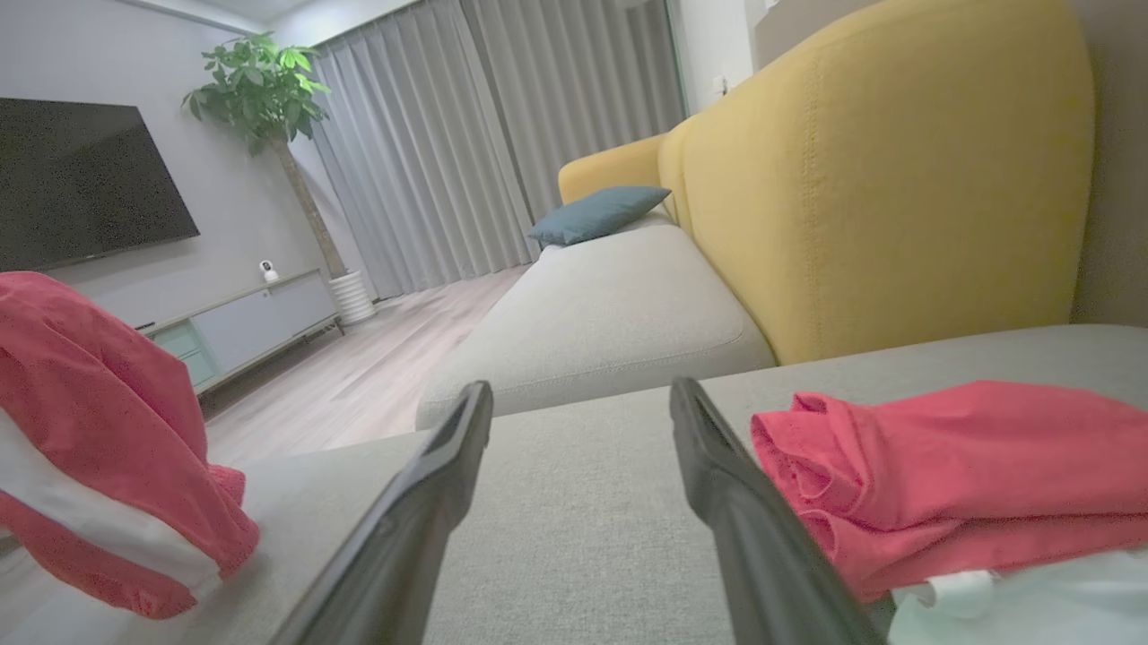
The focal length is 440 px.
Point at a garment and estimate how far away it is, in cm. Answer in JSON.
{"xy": [121, 511], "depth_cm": 24.2}
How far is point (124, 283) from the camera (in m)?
2.11
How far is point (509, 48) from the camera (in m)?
3.31
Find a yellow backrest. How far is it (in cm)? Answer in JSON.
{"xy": [886, 168], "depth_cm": 43.0}
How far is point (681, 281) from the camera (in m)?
0.82
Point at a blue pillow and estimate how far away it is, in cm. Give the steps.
Pixel: (599, 213)
Opposite edges: (538, 239), (663, 188)
Span in pixels = √((663 − 538)² + (239 − 188)²) = 135 px
Physical span ≈ 53.5 cm
Distance = focal length × physical span ÷ span in pixels = 440 × 53.5 ÷ 135 = 174.4 cm
